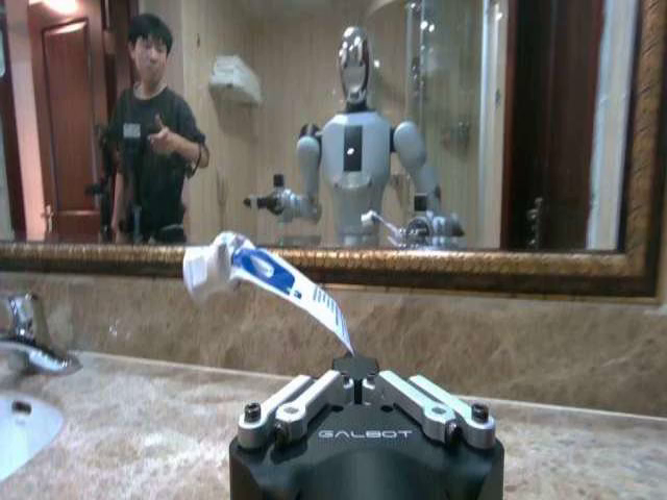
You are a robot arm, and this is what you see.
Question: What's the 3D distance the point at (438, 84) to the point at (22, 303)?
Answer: 2.075 metres

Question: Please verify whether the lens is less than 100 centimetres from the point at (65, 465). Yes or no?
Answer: yes

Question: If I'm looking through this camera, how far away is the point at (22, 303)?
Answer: 0.617 metres

